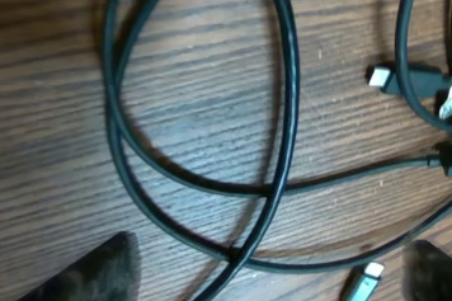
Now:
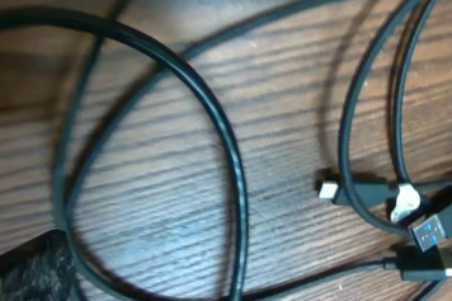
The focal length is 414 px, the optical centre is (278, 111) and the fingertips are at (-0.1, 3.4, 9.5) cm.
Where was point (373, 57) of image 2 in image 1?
out of view
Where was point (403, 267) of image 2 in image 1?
[447, 164]
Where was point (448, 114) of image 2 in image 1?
out of view
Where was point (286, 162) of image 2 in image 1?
[337, 45]
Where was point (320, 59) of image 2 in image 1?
out of view
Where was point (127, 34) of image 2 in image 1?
out of view
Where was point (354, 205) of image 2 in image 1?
[407, 95]
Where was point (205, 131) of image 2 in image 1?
[255, 3]
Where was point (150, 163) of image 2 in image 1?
[198, 35]
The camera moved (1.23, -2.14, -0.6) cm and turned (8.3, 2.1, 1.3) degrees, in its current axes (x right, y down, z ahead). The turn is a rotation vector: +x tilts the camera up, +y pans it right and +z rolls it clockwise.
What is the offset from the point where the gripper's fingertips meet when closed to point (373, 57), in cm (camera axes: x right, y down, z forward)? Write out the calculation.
In image 1: out of view, so can't triangulate
Depth by eye ≈ 15.1 cm
Right of the camera = (x - centre x) * depth / focal length = (373 - 278) * 15.1 / 414 = 3.5 cm
Down from the camera = (y - centre y) * depth / focal length = (57 - 111) * 15.1 / 414 = -2.0 cm
From the fingertips = (right, down, depth) - fingertips = (3.5, -2.0, 15.1) - (-0.1, 3.4, 9.5) = (3.6, -5.4, 5.6) cm
If I closed now, would that point be between the fingertips? no
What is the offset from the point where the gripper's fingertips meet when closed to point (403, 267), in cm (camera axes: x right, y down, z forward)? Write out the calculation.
In image 1: (447, 164)
Lens distortion: small
With the camera's turn undone = (447, 164) rotated by (-8.3, -2.1, -1.3) degrees = (436, 222)
Shift in y = 222 - 267 = -45 px
Pixels from centre = 222 - 111 = 111 px
Depth = (focal length * move down - pixels from centre * move ahead) / shift = (414 * (-2.14) - 111 * (-0.6)) / (-45) = (-885.96 - (-66.6)) / (-45) = -819.36 / (-45) = 18.2 cm
Right of the camera = (x - centre x) * depth / focal length = (403 - 278) * 18.2 / 414 = 5.5 cm
Down from the camera = (y - centre y) * depth / focal length = (267 - 111) * 18.2 / 414 = 6.9 cm
From the fingertips = (right, down, depth) - fingertips = (5.5, 6.9, 18.2) - (-0.1, 3.4, 9.5) = (5.6, 3.5, 8.7) cm
If I closed now, would that point be between the fingertips? no
